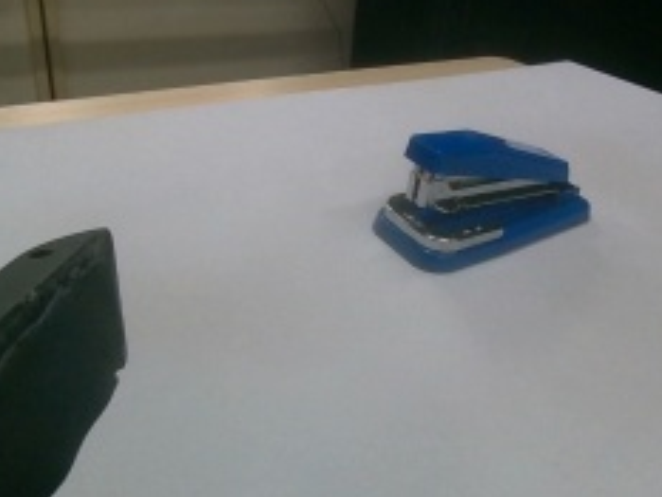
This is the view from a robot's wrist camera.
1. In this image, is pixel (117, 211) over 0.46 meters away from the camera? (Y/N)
N
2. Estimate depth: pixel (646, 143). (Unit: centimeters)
50.2 centimeters
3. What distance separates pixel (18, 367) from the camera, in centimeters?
6.7 centimeters
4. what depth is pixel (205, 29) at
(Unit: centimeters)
163.4 centimeters
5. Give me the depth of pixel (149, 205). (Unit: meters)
0.341 meters
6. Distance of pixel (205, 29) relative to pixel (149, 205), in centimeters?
143.1 centimeters
